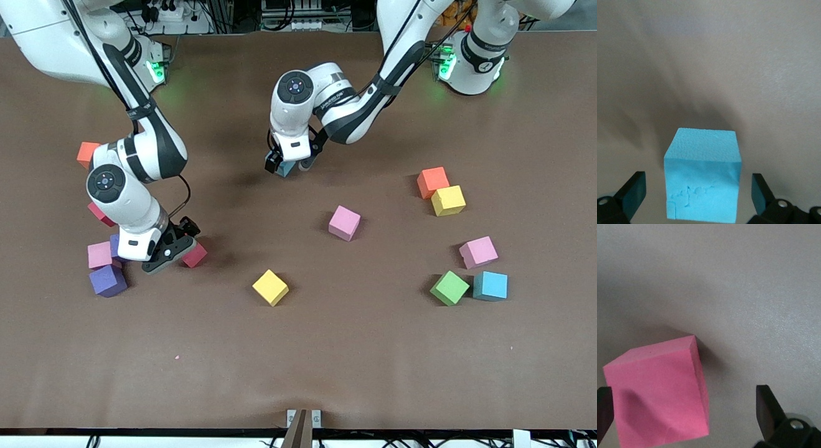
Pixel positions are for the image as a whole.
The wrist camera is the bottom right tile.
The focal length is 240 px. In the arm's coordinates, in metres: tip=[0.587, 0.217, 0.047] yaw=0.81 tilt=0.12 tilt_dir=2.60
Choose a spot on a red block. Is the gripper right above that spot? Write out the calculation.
Red block: pixel (660, 401)
Spot straight below the gripper: (685, 389)
Gap right in the image ≈ -0.015 m
Gap up in the image ≈ -0.005 m
Image right, in the arm's axes = (cos(yaw), sin(yaw)) = (cos(0.81), sin(0.81)) = (0.689, 0.724)
Image up, in the arm's axes = (-sin(yaw), cos(yaw)) = (-0.724, 0.689)
Move = gap right × image right + gap up × image up = -0.015 × (0.689, 0.724) + (-0.005) × (-0.724, 0.689) = (-0.007, -0.014) m
New position = tip + move = (0.587, 0.217) + (-0.007, -0.014) = (0.580, 0.203) m
Distance to move = √((-0.007)² + (-0.014)²) = 0.016 m
Lined up (within 0.02 m)? 0.016 < 0.02, so yes
